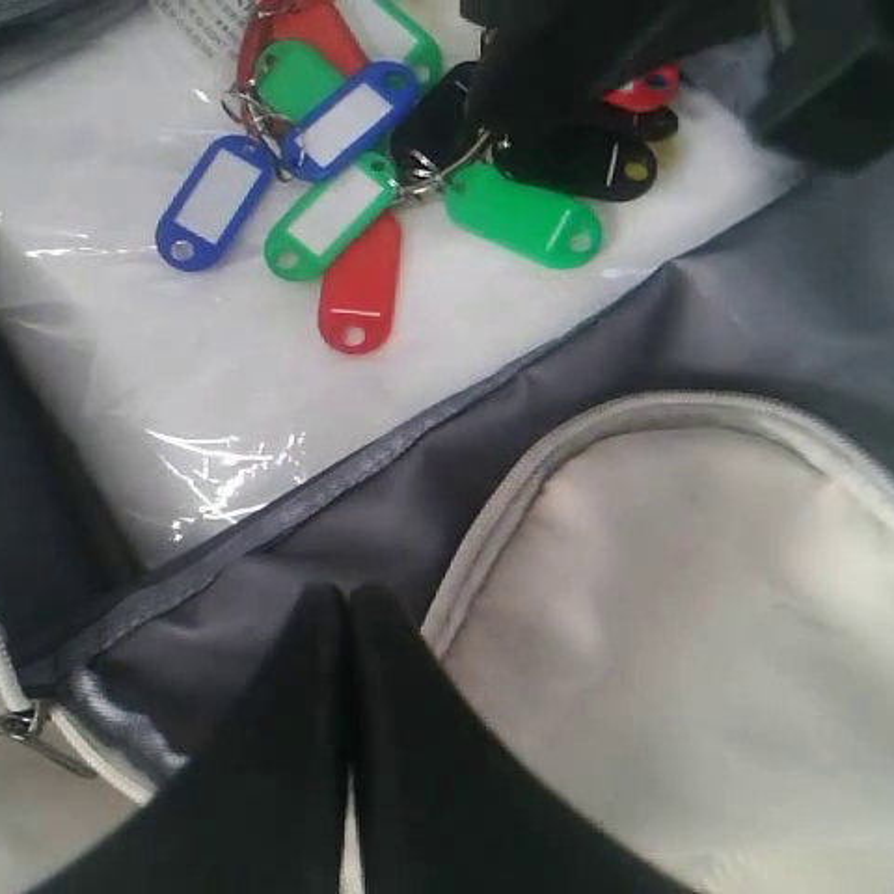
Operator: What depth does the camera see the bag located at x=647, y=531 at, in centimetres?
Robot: 20.9 centimetres.
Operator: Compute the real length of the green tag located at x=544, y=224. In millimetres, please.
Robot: 45 millimetres.
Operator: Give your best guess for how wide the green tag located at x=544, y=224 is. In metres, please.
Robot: 0.018 metres.
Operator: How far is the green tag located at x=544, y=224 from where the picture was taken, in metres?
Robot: 0.256 metres.
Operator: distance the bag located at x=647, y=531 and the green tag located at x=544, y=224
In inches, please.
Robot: 3.7 inches.
